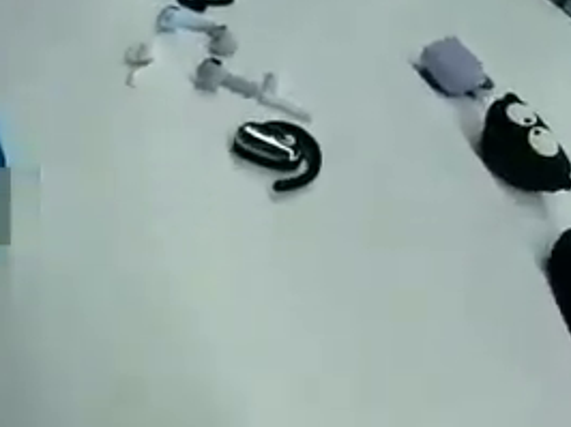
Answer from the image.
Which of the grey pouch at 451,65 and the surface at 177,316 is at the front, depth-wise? surface at 177,316
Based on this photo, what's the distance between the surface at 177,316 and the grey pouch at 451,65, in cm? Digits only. 26.8
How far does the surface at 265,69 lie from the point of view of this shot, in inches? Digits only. 10.6
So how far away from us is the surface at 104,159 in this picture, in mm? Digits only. 189
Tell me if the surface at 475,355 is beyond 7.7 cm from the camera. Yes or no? yes
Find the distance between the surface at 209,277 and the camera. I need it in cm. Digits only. 16.6
